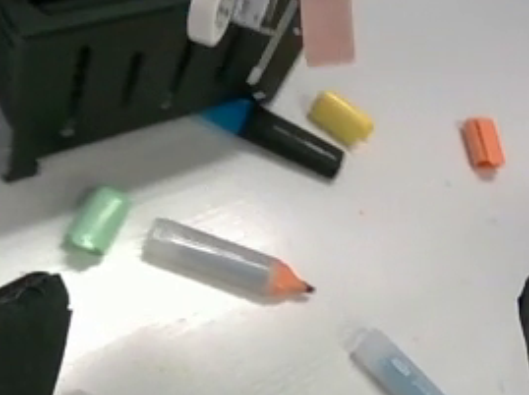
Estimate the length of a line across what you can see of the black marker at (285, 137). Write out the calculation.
True span ≈ 8.8 cm
Opposite edges: (221, 106), (340, 165)
Span in the image = √((340 - 221)² + (165 - 106)²) = 133 px
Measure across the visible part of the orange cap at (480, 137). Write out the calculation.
True span ≈ 4.0 cm
Opposite edges: (475, 119), (489, 168)
Span in the image = √((489 - 475)² + (168 - 119)²) = 51 px
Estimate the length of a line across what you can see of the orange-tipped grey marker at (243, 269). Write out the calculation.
True span ≈ 9.9 cm
Opposite edges: (149, 237), (307, 292)
Span in the image = √((307 - 149)² + (292 - 237)²) = 167 px
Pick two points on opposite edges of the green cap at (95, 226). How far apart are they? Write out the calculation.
True span ≈ 4.0 cm
Opposite edges: (83, 251), (114, 189)
Span in the image = √((114 - 83)² + (251 - 189)²) = 69 px
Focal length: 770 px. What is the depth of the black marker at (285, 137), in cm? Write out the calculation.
Distance = focal length · true span / span in the image = 770 · 8.8 / 133 = 50.9 cm
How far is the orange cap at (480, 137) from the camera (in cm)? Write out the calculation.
Distance = focal length · true span / span in the image = 770 · 4.0 / 51 = 60.4 cm
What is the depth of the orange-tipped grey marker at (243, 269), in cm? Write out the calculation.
Distance = focal length · true span / span in the image = 770 · 9.9 / 167 = 45.6 cm
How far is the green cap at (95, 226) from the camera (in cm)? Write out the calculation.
Distance = focal length · true span / span in the image = 770 · 4.0 / 69 = 44.6 cm
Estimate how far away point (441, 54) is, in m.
0.63
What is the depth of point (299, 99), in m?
0.55
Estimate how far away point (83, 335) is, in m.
0.41
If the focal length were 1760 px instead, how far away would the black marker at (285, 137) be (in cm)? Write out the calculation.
Distance = focal length · true span / span in the image = 1760 · 8.8 / 133 = 116.5 cm
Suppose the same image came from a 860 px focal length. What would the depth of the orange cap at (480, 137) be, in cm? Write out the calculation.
Distance = focal length · true span / span in the image = 860 · 4.0 / 51 = 67.5 cm
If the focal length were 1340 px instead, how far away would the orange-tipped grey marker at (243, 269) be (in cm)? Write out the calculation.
Distance = focal length · true span / span in the image = 1340 · 9.9 / 167 = 79.4 cm
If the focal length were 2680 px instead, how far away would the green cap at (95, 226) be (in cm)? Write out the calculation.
Distance = focal length · true span / span in the image = 2680 · 4.0 / 69 = 155.4 cm
